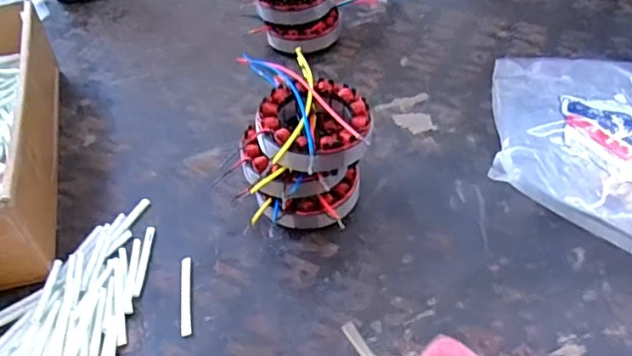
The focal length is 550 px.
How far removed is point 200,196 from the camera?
1.607ft

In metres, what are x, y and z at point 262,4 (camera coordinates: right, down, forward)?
(-0.059, -0.191, 0.613)

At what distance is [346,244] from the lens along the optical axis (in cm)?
45.0

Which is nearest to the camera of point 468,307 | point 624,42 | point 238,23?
point 468,307

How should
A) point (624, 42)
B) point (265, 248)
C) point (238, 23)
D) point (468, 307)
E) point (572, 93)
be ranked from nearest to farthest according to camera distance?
point (468, 307), point (265, 248), point (572, 93), point (624, 42), point (238, 23)

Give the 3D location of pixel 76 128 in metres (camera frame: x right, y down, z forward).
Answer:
(-0.245, -0.050, 0.560)

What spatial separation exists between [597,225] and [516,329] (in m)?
0.092

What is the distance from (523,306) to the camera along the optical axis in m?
0.404

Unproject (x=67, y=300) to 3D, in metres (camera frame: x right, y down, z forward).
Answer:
(-0.185, 0.091, 0.405)

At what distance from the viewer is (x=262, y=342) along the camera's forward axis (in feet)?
1.295

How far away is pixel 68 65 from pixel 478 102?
46.3cm

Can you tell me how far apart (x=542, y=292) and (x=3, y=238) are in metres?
0.391

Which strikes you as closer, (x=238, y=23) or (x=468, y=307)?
(x=468, y=307)

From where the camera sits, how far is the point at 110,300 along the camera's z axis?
413 millimetres

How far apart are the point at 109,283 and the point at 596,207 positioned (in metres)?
0.365

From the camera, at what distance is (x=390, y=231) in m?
0.457

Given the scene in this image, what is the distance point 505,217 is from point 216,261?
237 millimetres

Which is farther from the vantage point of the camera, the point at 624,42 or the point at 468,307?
the point at 624,42

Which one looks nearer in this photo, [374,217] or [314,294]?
[314,294]

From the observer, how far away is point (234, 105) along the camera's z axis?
0.584 metres

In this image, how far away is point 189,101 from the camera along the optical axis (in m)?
0.591

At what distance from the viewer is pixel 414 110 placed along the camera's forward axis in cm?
56.0
